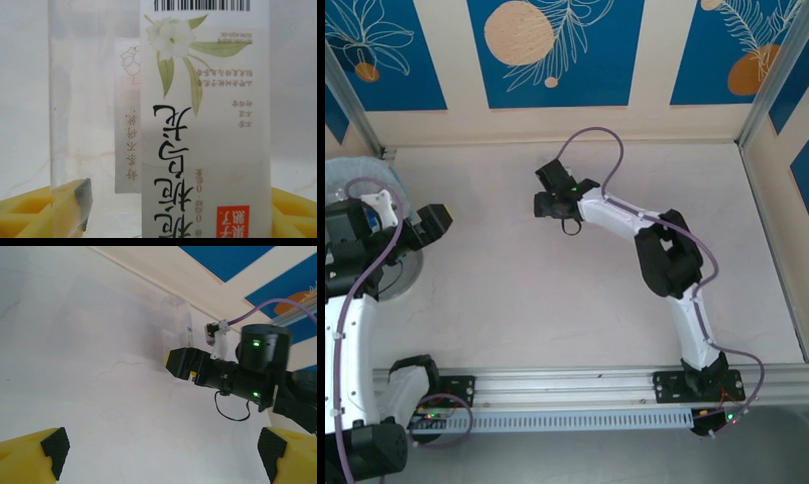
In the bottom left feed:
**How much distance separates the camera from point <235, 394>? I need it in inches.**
13.5

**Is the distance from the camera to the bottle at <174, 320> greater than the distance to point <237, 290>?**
no

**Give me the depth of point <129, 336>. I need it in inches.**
18.7

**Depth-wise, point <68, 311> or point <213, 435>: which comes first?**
point <68, 311>

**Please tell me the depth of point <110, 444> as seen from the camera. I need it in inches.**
13.9

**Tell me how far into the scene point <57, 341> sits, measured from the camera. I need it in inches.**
14.1

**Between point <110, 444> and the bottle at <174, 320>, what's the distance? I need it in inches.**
13.2

